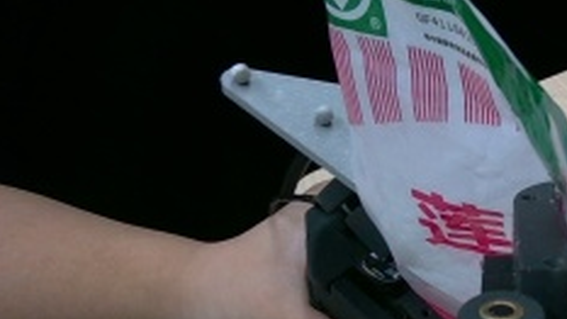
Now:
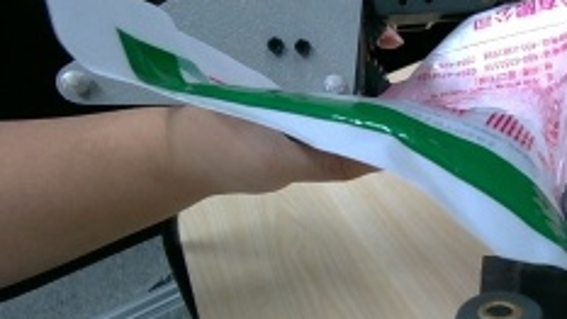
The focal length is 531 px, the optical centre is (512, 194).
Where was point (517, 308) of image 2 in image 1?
on the gripper
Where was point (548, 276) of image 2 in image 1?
on the gripper
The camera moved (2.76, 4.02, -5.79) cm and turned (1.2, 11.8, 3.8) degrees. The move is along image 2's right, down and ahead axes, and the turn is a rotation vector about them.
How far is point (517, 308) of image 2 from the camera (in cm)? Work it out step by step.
In image 1: it moves with the camera, so can't triangulate
Depth by eye ≈ 7.3 cm
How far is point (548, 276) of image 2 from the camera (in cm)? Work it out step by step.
In image 1: it moves with the camera, so can't triangulate
Depth by eye ≈ 8.1 cm
